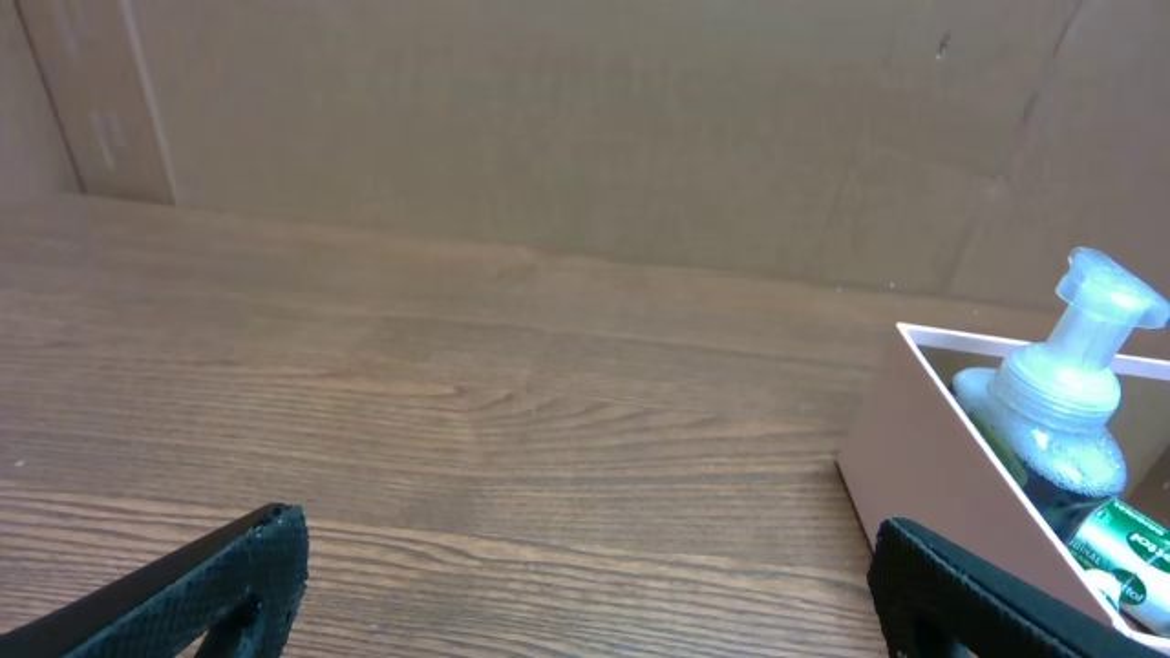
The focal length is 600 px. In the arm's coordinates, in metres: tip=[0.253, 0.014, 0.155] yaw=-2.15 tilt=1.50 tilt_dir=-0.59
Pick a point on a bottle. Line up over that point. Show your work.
Bottle: pixel (1037, 403)
Going straight down, the gripper lands: below the picture
Error right in the picture ≈ 0.197 m
Error up in the picture ≈ 0.134 m
Picture right, in the arm's axes = (cos(yaw), sin(yaw)) = (cos(-2.15), sin(-2.15)) = (-0.547, -0.837)
Picture up, in the arm's axes = (-sin(yaw), cos(yaw)) = (0.837, -0.547)
Move = error right × picture right + error up × picture up = 0.197 × (-0.547, -0.837) + 0.134 × (0.837, -0.547) = (0.004, -0.238) m
Target = tip + move = (0.253, 0.014) + (0.004, -0.238) = (0.257, -0.224) m
Distance to move = √(0.004² + (-0.238)²) = 0.238 m
Lined up before moving (within 0.02 m)? 0.238 ≥ 0.02, so no
